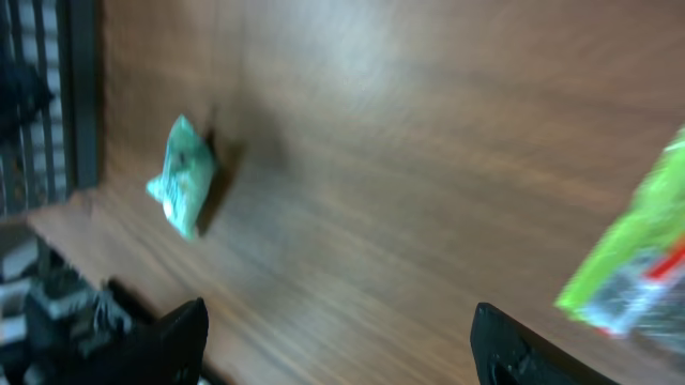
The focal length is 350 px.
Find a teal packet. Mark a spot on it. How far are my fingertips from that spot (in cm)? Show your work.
Where the fingertips would meet: pixel (338, 319), depth ≈ 9.5 cm
Teal packet: pixel (179, 187), depth ≈ 34.6 cm
Forward = object depth − fingertip depth = 34.6 − 9.5 = 25.1 cm
Right of the fingertips ≈ -16.0 cm
Down from the fingertips ≈ -3.9 cm
Distance = √(forward² + right² + down²) = √(25.1² + (-16.0)² + (-3.9)²) = 30.0 cm
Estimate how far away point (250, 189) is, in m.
0.347
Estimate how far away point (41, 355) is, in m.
0.411
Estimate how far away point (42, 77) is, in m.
0.431
